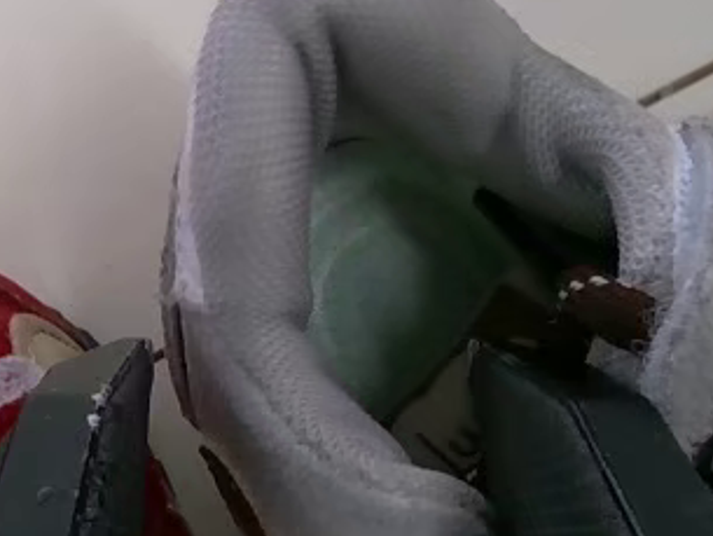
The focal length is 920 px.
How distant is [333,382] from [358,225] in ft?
0.14

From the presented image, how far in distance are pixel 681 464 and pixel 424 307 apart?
0.157 feet

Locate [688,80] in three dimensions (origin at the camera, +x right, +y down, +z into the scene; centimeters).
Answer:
(4.5, -2.5, 13.3)

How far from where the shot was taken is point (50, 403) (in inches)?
3.11

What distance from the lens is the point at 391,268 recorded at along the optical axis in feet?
0.39

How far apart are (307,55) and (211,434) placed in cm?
3.6

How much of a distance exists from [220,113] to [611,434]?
0.138ft

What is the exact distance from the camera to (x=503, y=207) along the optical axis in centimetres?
11.3

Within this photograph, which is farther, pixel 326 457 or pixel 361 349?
pixel 361 349

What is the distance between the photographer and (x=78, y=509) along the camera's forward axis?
0.07 m

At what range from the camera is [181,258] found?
0.08m

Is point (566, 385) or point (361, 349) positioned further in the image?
point (361, 349)

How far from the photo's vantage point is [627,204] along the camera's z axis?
0.09 metres

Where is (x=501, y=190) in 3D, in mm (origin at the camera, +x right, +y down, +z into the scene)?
(16, -9, 107)

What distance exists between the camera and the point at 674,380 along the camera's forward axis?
8.2 centimetres

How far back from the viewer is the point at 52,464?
7.0 centimetres

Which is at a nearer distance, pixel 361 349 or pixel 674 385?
pixel 674 385

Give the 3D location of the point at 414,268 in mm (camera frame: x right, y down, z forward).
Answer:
(7, 0, 117)

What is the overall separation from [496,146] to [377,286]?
0.03 meters

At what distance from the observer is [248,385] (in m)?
0.08
